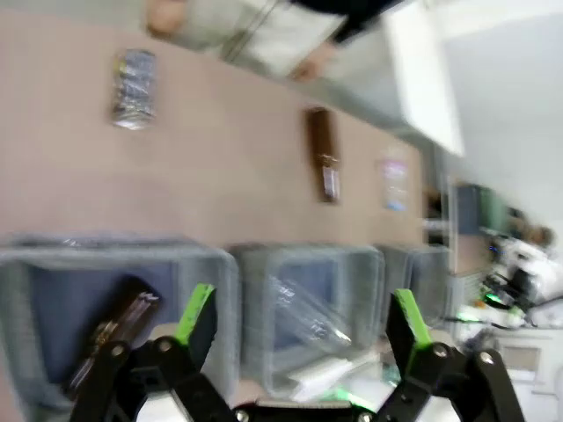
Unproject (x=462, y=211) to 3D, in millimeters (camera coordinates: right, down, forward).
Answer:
(1087, -26, 1707)

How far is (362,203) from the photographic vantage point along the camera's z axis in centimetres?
75.6

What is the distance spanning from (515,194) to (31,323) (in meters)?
3.83

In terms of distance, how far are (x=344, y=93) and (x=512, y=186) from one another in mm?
2153

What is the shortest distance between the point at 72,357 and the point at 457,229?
1.94 metres

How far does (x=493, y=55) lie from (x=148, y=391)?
9.786ft

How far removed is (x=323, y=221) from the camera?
2.155ft

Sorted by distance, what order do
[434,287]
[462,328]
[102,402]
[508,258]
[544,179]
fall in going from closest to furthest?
1. [102,402]
2. [508,258]
3. [434,287]
4. [462,328]
5. [544,179]

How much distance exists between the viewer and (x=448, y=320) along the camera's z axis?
1681mm

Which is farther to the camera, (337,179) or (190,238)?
(337,179)

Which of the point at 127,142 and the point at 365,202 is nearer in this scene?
the point at 127,142

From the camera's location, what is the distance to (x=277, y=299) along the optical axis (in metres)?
0.55

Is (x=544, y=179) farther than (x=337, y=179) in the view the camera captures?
Yes

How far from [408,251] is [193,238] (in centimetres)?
48.8

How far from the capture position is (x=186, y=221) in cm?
46.0

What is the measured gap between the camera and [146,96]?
0.38 metres

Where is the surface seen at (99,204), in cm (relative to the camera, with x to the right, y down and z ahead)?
(-23.9, -1.5, 37.4)

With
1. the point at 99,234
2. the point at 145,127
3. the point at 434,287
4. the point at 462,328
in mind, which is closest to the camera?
the point at 99,234

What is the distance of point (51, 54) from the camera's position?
317mm

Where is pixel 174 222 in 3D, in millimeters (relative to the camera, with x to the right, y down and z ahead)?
(-155, 10, 447)

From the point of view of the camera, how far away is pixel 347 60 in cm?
226.9

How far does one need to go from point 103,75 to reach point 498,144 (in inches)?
140.52

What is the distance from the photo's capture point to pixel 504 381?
74 mm
